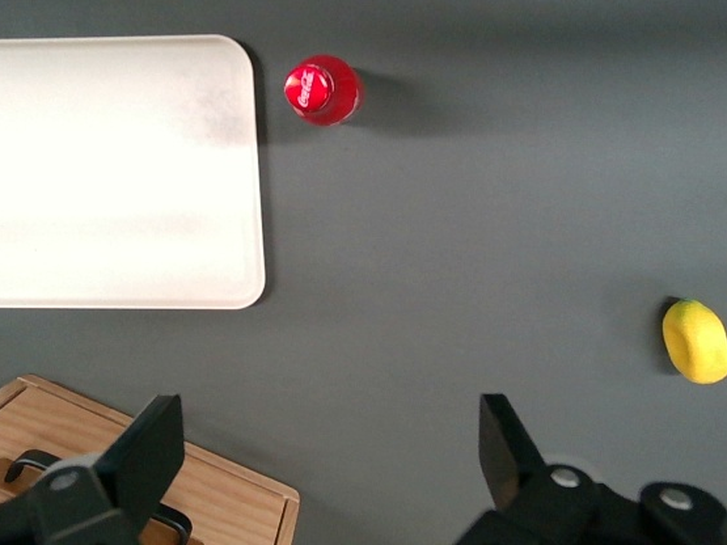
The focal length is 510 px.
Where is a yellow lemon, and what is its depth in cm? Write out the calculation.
Position in the image: (697, 341)
Edges: (682, 298), (709, 385)
Span in pixels = sqrt((709 - 682)^2 + (385 - 298)^2) = 91 px
Actual span ≈ 8.3 cm
Distance from the camera = focal length * actual span / span in pixels = 510 * 8.3 / 91 = 46.5 cm
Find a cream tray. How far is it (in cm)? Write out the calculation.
Position in the image: (88, 172)
Edges: (98, 38), (98, 308)
Span in pixels = 308 - 38 = 270 px
Actual span ≈ 26.6 cm
Distance from the camera = focal length * actual span / span in pixels = 510 * 26.6 / 270 = 50.2 cm
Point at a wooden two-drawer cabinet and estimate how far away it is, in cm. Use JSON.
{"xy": [223, 491], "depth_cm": 51.7}
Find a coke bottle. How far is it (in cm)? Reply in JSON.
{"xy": [321, 88], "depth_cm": 29.8}
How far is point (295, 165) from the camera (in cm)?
48.2
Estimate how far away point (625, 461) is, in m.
0.547
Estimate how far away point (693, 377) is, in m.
0.476
